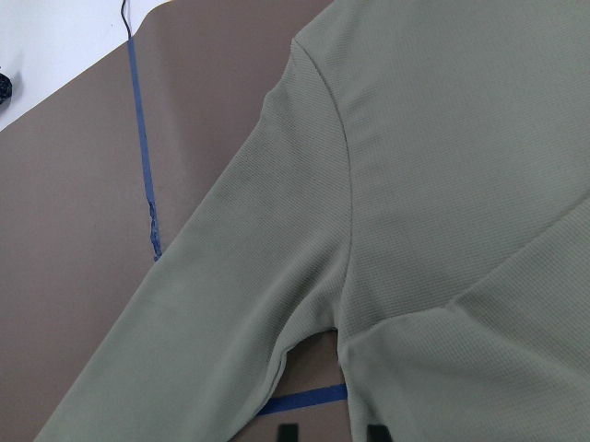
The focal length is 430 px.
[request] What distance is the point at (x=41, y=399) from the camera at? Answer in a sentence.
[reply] The distance between the lens and the point at (x=41, y=399) is 432mm.
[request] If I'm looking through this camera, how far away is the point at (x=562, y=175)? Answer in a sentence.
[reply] The estimated depth of the point at (x=562, y=175) from the camera is 251mm.
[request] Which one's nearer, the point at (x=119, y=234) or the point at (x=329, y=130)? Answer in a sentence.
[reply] Comparing the point at (x=119, y=234) and the point at (x=329, y=130), the smaller distance from the camera belongs to the point at (x=329, y=130).
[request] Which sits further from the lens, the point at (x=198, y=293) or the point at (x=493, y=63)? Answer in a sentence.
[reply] Out of the point at (x=493, y=63) and the point at (x=198, y=293), the one further from the camera is the point at (x=198, y=293).
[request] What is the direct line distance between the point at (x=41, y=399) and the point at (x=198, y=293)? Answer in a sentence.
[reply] The distance of the point at (x=41, y=399) from the point at (x=198, y=293) is about 224mm.
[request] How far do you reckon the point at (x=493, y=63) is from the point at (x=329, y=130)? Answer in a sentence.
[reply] The estimated distance from the point at (x=329, y=130) to the point at (x=493, y=63) is 122mm.
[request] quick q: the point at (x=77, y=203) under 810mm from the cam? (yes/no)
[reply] yes
